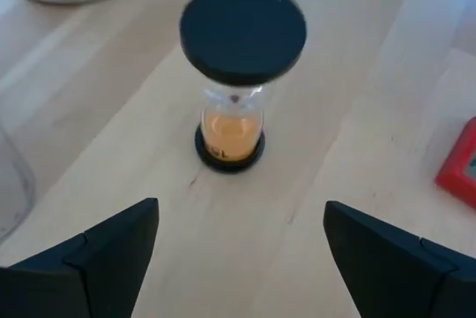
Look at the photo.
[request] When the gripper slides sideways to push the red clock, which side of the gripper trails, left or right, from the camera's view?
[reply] left
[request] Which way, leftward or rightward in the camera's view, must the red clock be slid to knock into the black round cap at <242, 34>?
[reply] leftward
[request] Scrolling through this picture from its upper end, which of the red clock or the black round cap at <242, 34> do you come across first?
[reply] the black round cap
